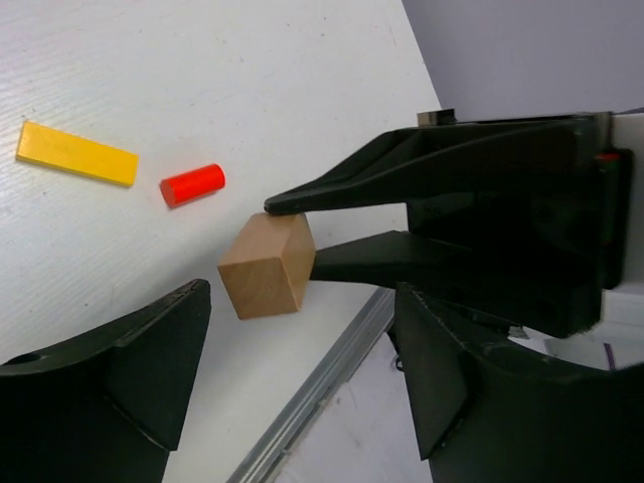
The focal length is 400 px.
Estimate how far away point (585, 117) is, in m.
0.13
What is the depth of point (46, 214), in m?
0.28
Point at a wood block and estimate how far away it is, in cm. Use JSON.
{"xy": [265, 271], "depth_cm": 14.1}
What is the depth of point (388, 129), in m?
0.54
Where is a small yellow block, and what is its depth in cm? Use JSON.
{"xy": [45, 146], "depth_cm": 26.9}
